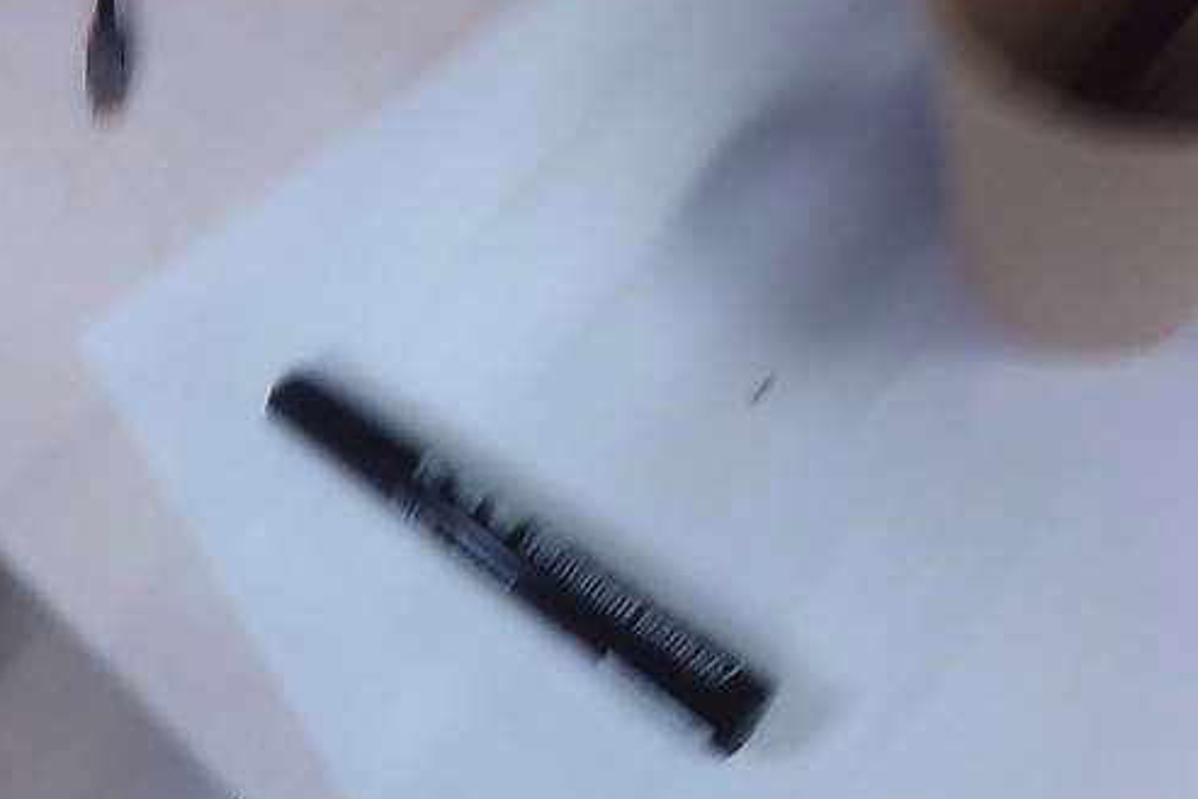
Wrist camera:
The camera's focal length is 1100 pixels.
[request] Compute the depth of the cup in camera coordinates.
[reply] 18.4 centimeters, roughly.
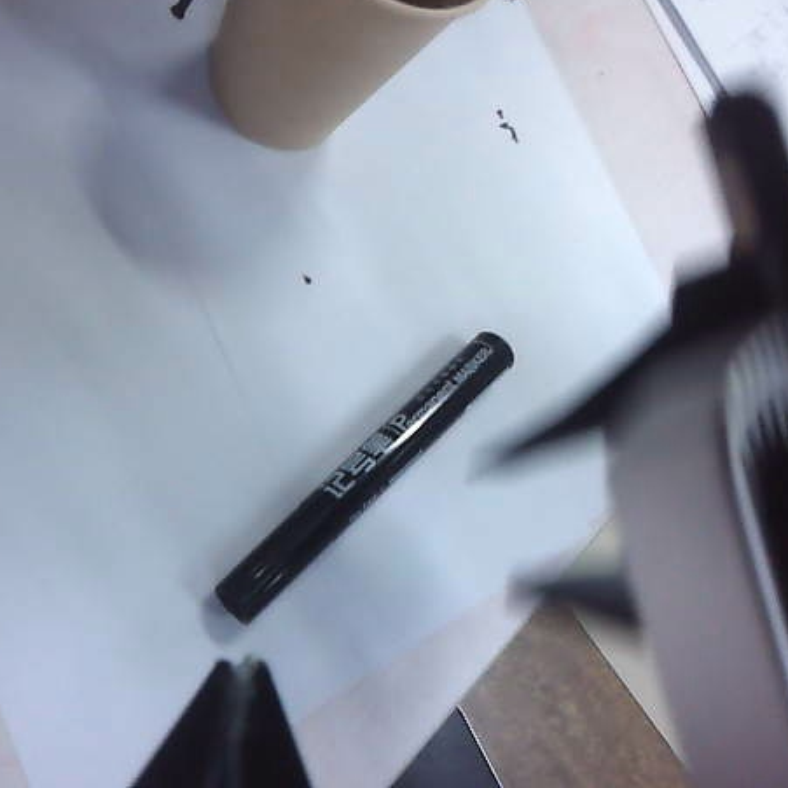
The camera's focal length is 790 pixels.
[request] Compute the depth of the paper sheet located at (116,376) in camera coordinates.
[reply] 24.9 centimeters, roughly.
